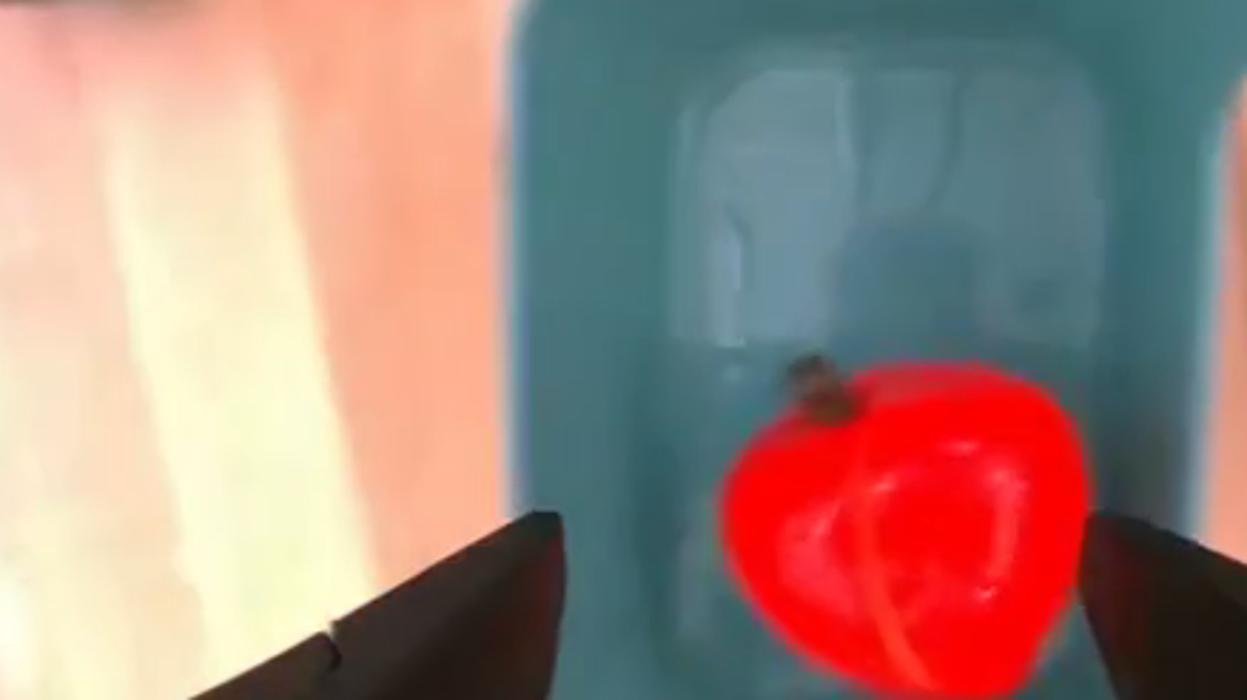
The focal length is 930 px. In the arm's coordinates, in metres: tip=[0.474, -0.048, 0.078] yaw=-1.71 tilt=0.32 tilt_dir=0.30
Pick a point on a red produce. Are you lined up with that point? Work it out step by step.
Red produce: pixel (909, 527)
Spot straight below the gripper: (842, 521)
Offset right in the picture ≈ 0.009 m
Offset up in the picture ≈ -0.001 m
Picture right, in the arm's axes = (cos(yaw), sin(yaw)) = (cos(-1.71), sin(-1.71)) = (-0.139, -0.990)
Picture up, in the arm's axes = (-sin(yaw), cos(yaw)) = (0.990, -0.139)
Move = offset right * picture right + offset up * picture up = 0.009 * (-0.139, -0.990) + (-0.001) * (0.990, -0.139) = (-0.002, -0.009) m
Target = tip + move = (0.474, -0.048) + (-0.002, -0.009) = (0.472, -0.057) m
Length of the move = sqrt((-0.002)^2 + (-0.009)^2) = 0.009 m
Lined up (within 0.02 m)? 0.009 < 0.02, so yes
